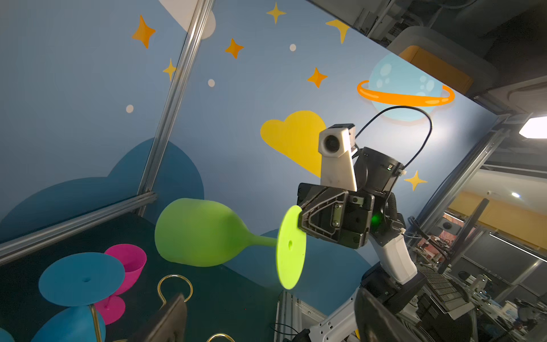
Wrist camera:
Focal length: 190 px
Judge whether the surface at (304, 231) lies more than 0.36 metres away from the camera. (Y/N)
N
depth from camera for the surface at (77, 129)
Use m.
0.46 metres
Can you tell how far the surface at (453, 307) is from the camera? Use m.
0.67 metres
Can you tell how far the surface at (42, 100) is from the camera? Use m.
0.38 metres
